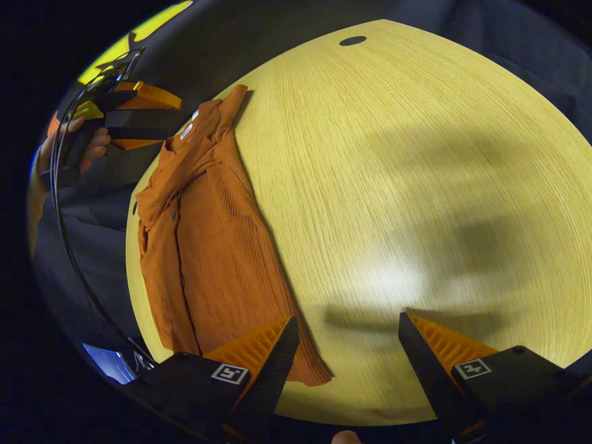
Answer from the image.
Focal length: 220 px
<question>Looking at this photo, would you say pixel (293,120) is nearer to the camera than pixel (516,186)?
1: Yes
2: No</question>
<answer>2: No</answer>
<question>Is pixel (221,86) out past 100 cm from the camera?
1: Yes
2: No</question>
<answer>2: No</answer>
<question>Guess how far pixel (298,226) is from the lens.
1: 21.1 cm
2: 9.9 cm
3: 4.7 cm</question>
<answer>1: 21.1 cm</answer>
<question>Going by depth from the camera, is pixel (170,244) the nearer one relative to pixel (229,207)?
1: No
2: Yes</question>
<answer>1: No</answer>
<question>how far away is pixel (291,63) from the camera in this shot
1: 33.8 cm
2: 19.8 cm</question>
<answer>1: 33.8 cm</answer>
<question>Say how far pixel (221,86) is from pixel (298,226).
1: 54.6 cm
2: 16.3 cm
3: 24.4 cm
4: 36.5 cm</question>
<answer>1: 54.6 cm</answer>
<question>how far pixel (229,207) from pixel (293,120)
1: 8.7 cm
2: 15.2 cm
3: 5.0 cm</question>
<answer>2: 15.2 cm</answer>
